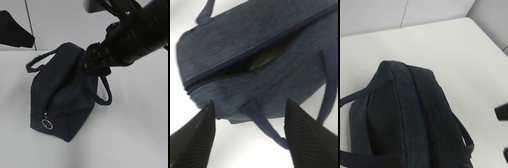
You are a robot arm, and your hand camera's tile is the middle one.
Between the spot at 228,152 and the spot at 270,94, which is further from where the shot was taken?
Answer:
My answer is the spot at 228,152.
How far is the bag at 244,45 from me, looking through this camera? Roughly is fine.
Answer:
Somewhere near 193 mm.
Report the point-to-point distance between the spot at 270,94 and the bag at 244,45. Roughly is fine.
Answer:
roughly 64 mm
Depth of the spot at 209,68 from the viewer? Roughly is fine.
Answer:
Roughly 194 mm from the viewpoint.
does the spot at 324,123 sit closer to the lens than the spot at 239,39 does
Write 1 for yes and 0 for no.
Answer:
0
